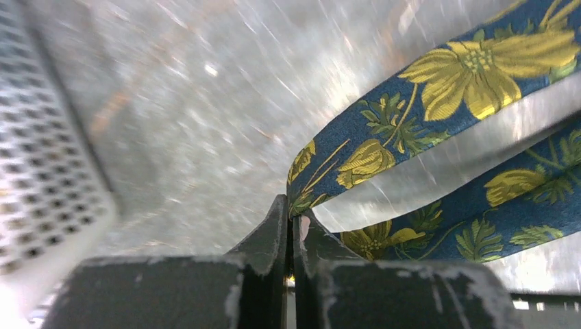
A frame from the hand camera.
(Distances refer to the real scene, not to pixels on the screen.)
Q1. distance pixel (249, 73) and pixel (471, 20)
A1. Somewhere around 113 millimetres.

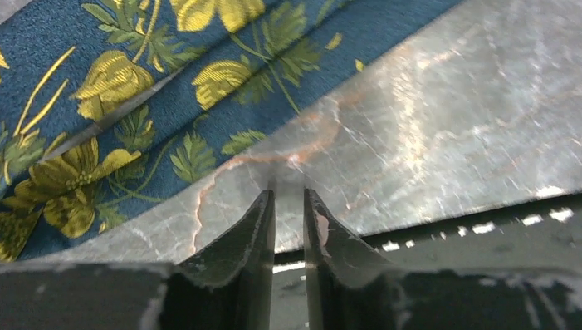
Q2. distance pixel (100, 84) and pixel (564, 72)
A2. Somewhere around 156 millimetres.

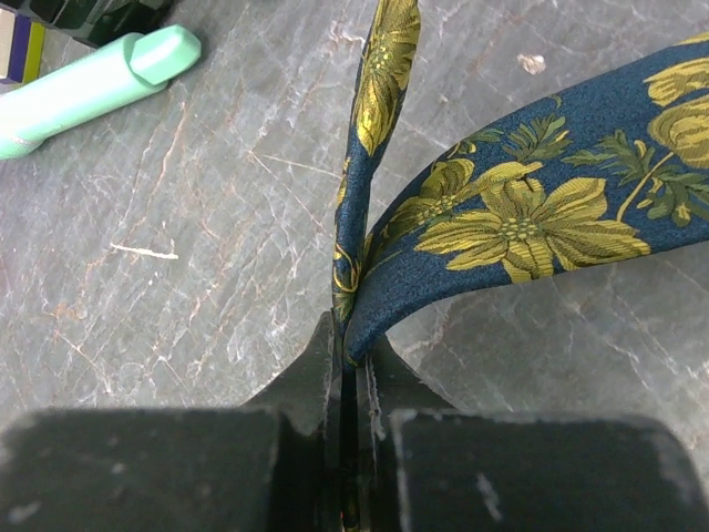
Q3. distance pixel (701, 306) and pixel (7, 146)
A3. Somewhere around 414 millimetres.

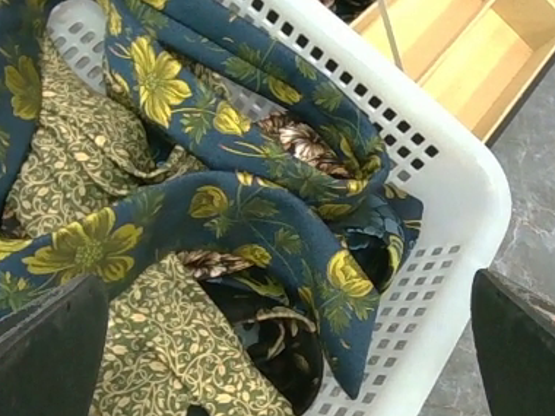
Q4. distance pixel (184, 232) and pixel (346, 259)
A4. Somewhere around 88 millimetres.

